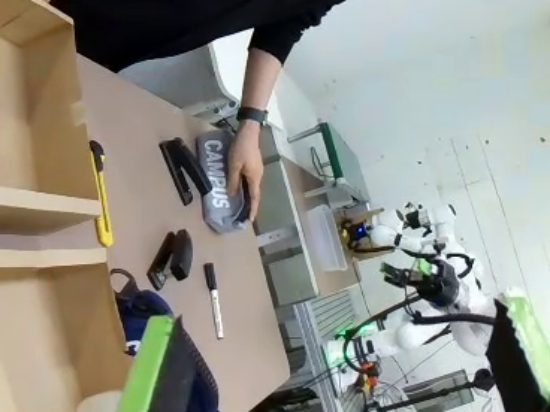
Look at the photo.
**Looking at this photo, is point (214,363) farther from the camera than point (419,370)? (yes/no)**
no

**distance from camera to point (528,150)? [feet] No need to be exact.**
around 10 ft

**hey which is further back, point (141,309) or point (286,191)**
point (286,191)

